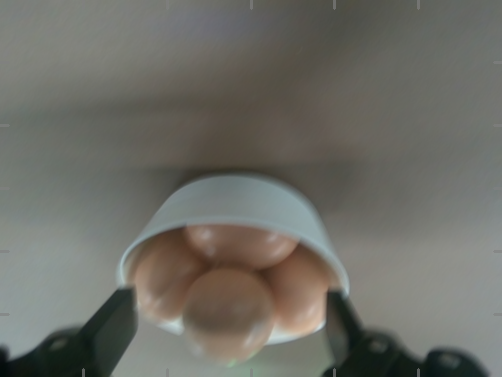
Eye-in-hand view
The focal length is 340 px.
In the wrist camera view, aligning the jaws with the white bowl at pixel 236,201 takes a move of 0.2 cm right and 5.0 cm up.
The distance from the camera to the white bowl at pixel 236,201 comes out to 15.0 cm.
